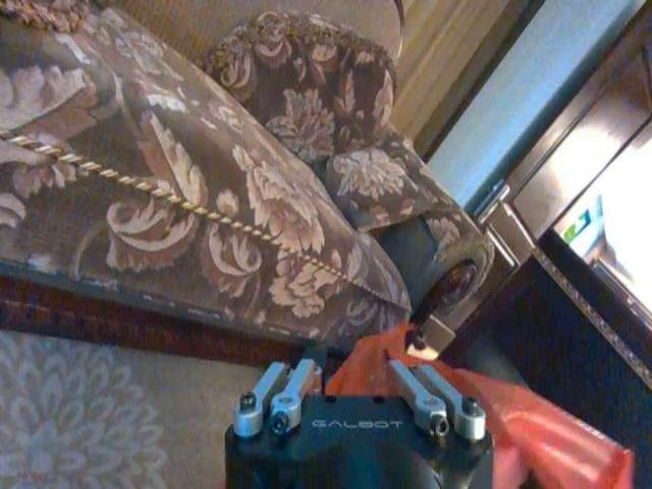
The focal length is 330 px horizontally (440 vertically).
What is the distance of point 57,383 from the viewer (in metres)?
0.696

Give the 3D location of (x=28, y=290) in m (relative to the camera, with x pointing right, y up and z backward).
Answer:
(-0.552, -0.061, -0.600)

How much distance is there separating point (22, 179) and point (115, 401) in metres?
0.468

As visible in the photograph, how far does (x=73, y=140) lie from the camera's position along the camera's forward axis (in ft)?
1.524

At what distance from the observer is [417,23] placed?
2521 millimetres

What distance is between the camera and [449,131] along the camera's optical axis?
8.758 ft

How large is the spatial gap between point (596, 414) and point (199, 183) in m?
0.701

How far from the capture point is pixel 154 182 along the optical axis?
1.776 feet

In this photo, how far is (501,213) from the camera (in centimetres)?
227.7

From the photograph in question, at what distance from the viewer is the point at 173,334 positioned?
809 mm

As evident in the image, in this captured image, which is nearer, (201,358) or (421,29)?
(201,358)

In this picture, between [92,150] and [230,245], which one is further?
[230,245]

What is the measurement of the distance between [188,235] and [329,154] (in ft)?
3.019

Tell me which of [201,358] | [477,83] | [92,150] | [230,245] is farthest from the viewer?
[477,83]

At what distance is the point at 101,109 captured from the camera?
49.4 centimetres

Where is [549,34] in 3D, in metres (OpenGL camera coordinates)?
(1.500, 1.087, -2.240)

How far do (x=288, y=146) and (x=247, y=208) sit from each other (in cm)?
69.8
